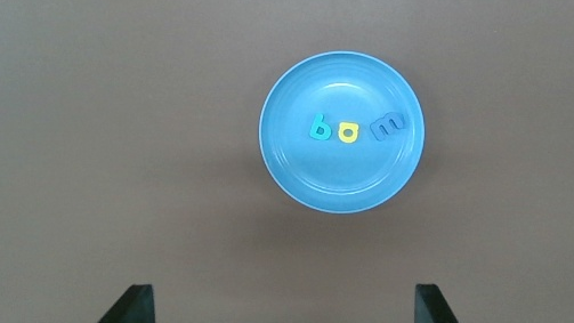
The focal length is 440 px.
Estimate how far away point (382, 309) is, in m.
0.586
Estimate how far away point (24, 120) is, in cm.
56.8
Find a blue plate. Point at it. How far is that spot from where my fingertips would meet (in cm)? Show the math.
Where the fingertips would meet: pixel (286, 294), depth ≈ 16.4 cm
Blue plate: pixel (341, 122), depth ≈ 54.3 cm
Forward = object depth - fingertip depth = 54.3 - 16.4 = 37.9 cm
Right of the fingertips ≈ 4.4 cm
Down from the fingertips ≈ -6.8 cm
Straight-line distance = √(forward² + right² + down²) = √(37.9² + 4.4² + (-6.8)²) = 38.8 cm
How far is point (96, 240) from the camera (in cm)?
58.9
